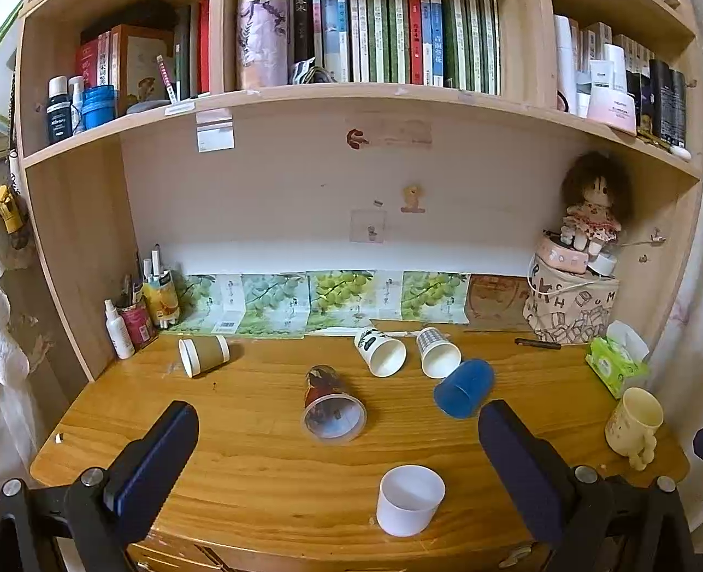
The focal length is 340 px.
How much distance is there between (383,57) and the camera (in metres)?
0.409

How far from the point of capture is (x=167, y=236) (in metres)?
0.688

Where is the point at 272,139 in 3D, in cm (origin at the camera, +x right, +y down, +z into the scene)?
(-15.1, -29.1, 60.6)

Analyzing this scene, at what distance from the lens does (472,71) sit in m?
0.412

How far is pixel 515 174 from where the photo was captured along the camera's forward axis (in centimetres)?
62.6

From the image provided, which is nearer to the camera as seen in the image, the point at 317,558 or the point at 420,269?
the point at 317,558

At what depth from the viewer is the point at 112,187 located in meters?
0.575

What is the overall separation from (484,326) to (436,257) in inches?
7.48

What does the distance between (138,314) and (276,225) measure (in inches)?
13.99

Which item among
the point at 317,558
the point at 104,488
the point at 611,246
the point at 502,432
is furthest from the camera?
the point at 611,246

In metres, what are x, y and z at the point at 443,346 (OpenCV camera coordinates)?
(0.157, 0.101, 0.549)

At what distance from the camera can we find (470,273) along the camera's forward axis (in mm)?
725

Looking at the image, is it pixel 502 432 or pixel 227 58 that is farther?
pixel 227 58

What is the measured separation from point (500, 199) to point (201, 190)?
63.4 cm

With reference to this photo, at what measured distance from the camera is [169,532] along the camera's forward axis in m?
0.280

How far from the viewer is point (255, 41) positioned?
0.990 feet

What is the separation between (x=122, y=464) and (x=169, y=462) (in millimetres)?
17
